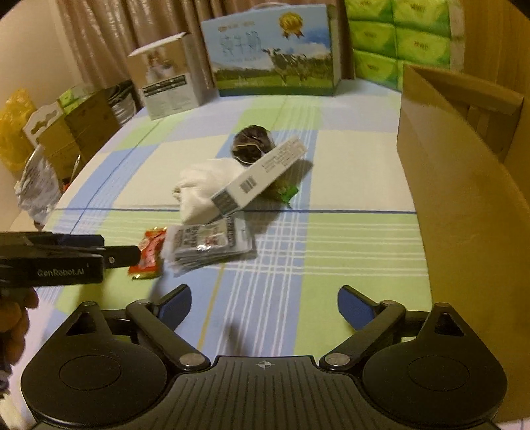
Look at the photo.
(1) Does the small white box near (231, 199) measure less than 0.4 inches from side to side?
Solution: no
(2) Please identify which of the blue milk box near (284, 50) and the small white box near (231, 199) is nearest the camera.
Solution: Pretty sure it's the small white box.
(3) Where along the depth axis is the cardboard box near (164, 69), counting from the camera? No need to be exact.
Solution: About 17 inches.
